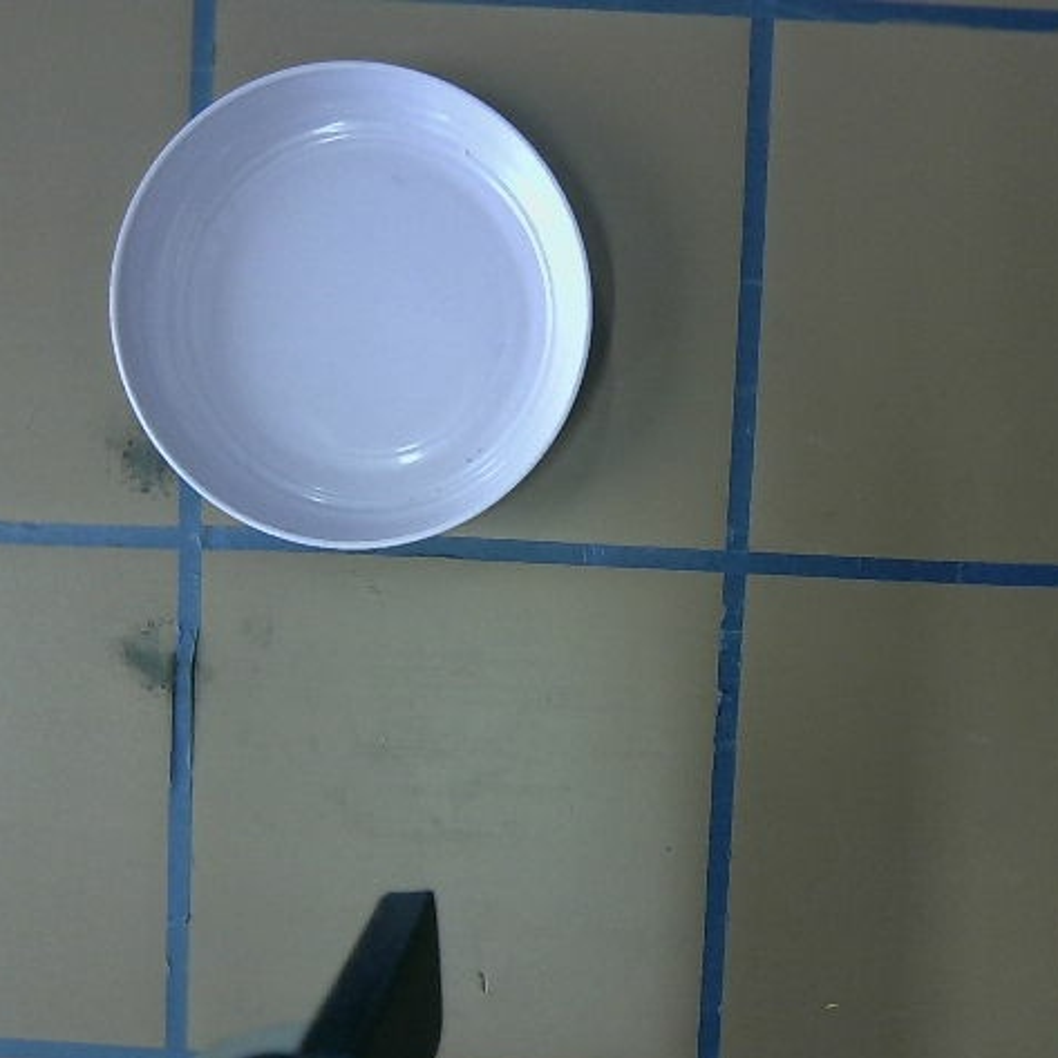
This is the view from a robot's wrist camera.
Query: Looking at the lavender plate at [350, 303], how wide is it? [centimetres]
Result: Roughly 19.9 centimetres.
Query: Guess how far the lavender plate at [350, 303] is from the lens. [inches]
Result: Roughly 17.6 inches.
